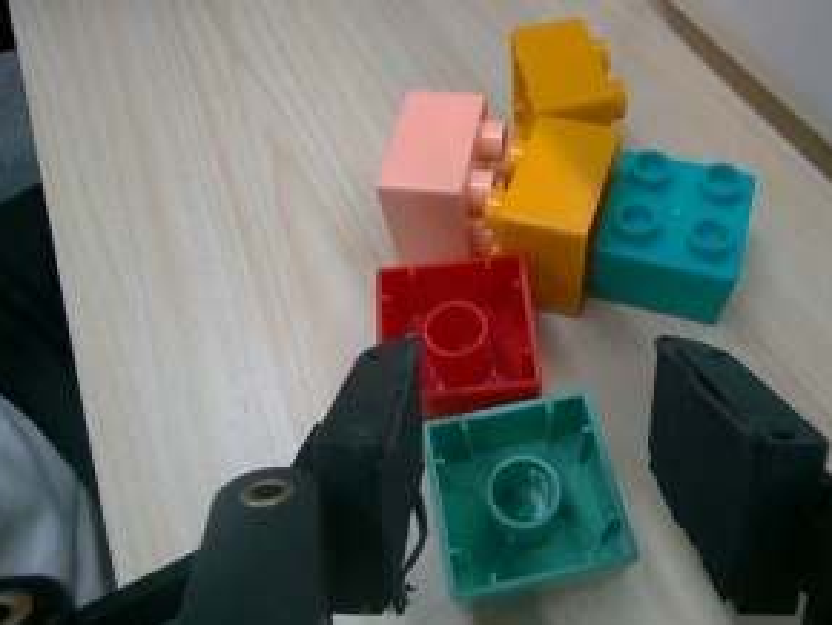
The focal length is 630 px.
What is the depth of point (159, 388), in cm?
14.9
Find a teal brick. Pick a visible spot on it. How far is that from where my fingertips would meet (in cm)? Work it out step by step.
Where the fingertips would meet: at (533, 379), depth ≈ 11.2 cm
Teal brick: at (675, 213), depth ≈ 14.0 cm
Ahead = object depth - fingertip depth = 14.0 - 11.2 = 2.8 cm
Right of the fingertips ≈ 3.4 cm
Down from the fingertips ≈ -3.6 cm
Total distance = √(ahead² + right² + down²) = √(2.8² + 3.4² + (-3.6)²) = 5.7 cm
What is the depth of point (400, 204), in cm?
13.7
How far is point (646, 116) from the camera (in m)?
0.182
